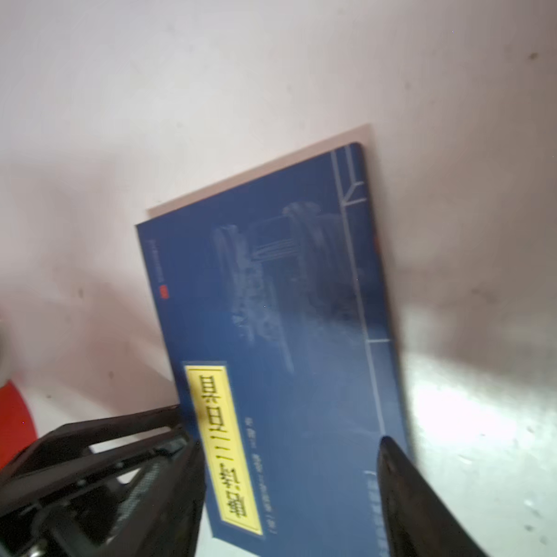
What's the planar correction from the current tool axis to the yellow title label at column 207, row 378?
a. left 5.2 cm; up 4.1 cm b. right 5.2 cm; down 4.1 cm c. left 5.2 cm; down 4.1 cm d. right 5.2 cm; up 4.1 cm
c.
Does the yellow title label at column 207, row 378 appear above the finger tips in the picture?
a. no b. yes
b.
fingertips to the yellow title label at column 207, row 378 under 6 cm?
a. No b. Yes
a.
